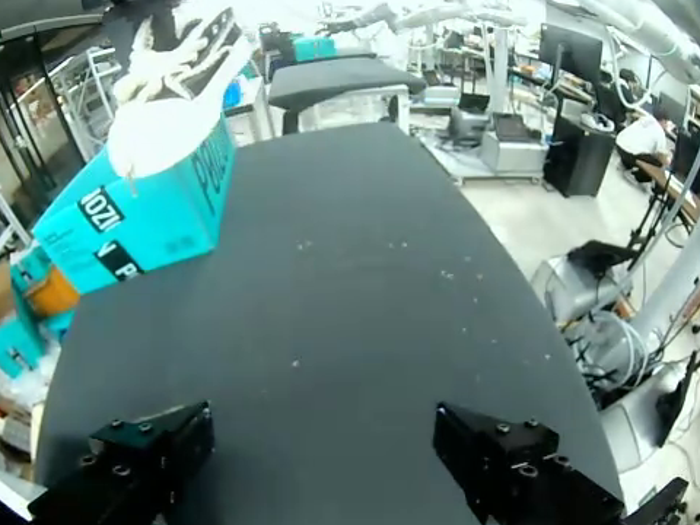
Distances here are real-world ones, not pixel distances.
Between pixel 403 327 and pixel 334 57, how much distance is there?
104.08 inches

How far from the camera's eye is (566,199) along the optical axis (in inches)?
70.45

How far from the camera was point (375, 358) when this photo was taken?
0.284m

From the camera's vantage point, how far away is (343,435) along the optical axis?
231 mm

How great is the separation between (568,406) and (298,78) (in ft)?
5.735

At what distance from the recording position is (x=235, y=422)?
0.794ft

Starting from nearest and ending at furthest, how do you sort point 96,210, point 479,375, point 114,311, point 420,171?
point 479,375
point 96,210
point 114,311
point 420,171

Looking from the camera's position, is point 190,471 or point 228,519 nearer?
point 190,471

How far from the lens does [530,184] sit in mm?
1901

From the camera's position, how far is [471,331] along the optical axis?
0.969 ft

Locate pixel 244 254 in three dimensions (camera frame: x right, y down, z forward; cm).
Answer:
(-14.5, -1.3, 40.9)

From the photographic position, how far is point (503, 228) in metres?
1.562

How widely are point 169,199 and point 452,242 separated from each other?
0.371m

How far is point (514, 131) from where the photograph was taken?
67.13 inches

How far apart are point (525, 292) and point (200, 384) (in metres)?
0.379

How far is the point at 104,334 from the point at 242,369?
0.242 metres

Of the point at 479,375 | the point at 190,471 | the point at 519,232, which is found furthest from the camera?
the point at 519,232

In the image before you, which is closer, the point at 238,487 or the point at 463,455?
the point at 463,455

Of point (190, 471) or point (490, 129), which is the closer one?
point (190, 471)

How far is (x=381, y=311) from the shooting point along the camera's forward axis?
32.2cm

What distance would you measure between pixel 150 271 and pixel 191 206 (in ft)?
0.456

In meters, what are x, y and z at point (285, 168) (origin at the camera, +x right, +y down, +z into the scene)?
(-0.125, -0.190, 0.586)

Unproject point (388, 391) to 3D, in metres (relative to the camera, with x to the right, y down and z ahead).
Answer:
(0.036, 0.114, 0.258)
